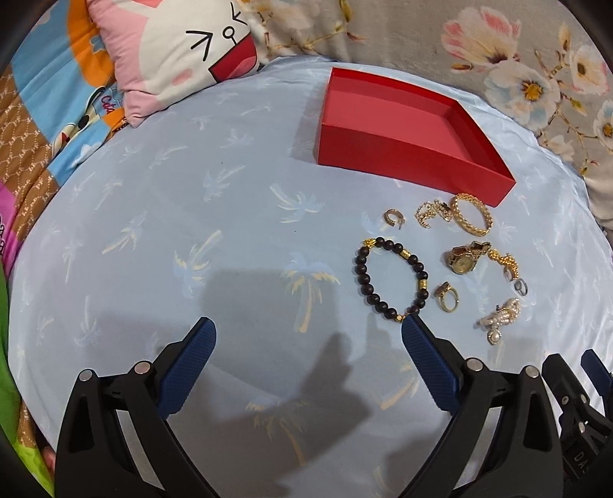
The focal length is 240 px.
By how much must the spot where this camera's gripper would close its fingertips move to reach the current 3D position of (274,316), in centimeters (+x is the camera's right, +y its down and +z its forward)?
(-2.1, 1.0, 2.0)

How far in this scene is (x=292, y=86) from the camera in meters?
0.351

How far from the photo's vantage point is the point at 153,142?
255 mm

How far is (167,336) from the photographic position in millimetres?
135

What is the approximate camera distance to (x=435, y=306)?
16.0cm

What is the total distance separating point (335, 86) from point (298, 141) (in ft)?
0.627

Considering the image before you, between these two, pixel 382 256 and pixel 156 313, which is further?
pixel 382 256

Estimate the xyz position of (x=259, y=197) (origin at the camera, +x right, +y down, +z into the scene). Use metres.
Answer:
(-0.042, -0.046, 0.204)

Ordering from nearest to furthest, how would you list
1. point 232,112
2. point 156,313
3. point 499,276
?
point 156,313, point 499,276, point 232,112

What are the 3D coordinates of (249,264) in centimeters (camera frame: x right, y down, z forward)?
(-4.2, 1.2, 16.9)

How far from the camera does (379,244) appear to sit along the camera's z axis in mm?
183

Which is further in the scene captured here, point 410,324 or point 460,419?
point 410,324

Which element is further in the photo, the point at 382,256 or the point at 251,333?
the point at 382,256

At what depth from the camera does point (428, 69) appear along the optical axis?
377 millimetres

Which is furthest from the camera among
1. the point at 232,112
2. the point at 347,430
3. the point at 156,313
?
the point at 232,112

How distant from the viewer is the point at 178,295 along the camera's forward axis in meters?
0.151

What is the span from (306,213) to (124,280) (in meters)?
0.167

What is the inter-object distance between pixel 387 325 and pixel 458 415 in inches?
4.28

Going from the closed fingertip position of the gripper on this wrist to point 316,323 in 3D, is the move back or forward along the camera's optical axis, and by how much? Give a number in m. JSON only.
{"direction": "forward", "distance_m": 0.020}

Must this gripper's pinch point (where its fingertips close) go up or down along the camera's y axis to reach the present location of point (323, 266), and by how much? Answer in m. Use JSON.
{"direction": "up", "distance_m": 0.022}

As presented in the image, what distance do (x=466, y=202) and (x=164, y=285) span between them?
0.317m

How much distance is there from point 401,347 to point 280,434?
0.099 metres

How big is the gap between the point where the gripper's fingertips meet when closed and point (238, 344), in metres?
0.052

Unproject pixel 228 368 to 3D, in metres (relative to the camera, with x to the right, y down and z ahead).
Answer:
(-0.050, 0.076, 0.130)

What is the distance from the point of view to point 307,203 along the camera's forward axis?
0.670ft

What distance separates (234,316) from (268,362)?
39 millimetres

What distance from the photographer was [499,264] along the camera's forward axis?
185 millimetres
